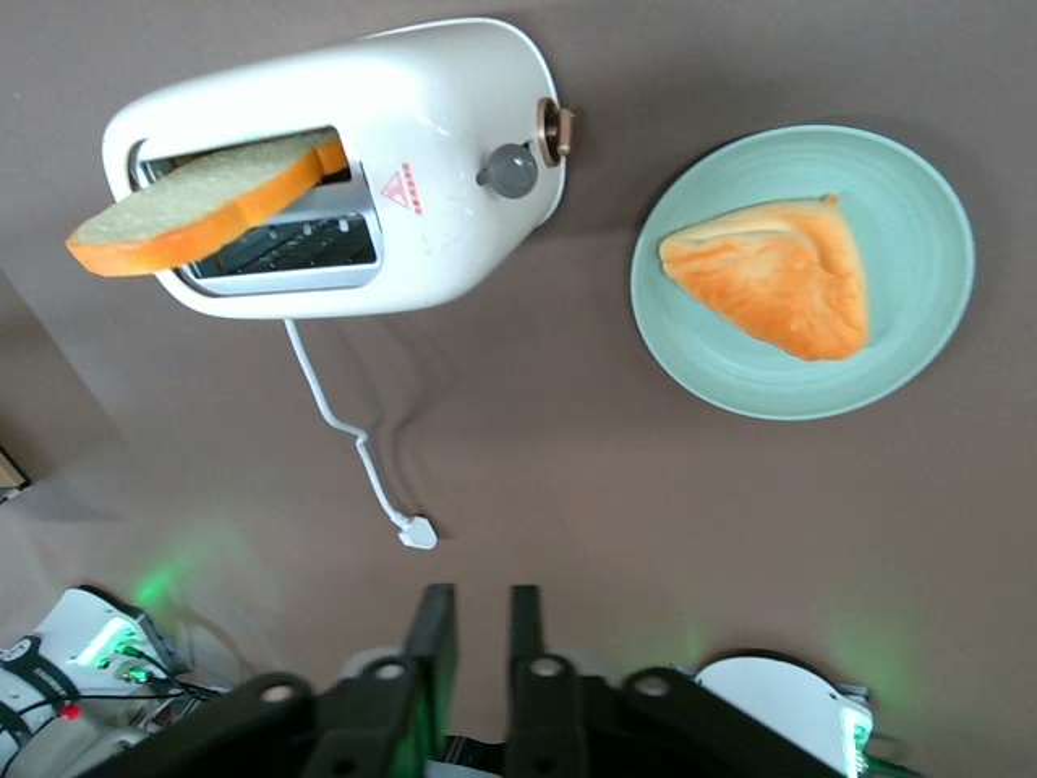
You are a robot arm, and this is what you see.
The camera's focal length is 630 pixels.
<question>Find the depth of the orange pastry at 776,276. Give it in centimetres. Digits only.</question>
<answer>37.0</answer>
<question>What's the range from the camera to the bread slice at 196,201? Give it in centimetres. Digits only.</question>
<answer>28.1</answer>
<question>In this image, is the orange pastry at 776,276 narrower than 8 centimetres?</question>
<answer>no</answer>
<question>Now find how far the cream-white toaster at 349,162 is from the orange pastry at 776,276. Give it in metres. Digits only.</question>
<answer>0.248</answer>
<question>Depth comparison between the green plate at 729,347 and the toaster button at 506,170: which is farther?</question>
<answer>green plate</answer>
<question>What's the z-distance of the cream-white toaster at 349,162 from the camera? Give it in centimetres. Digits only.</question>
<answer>29.5</answer>
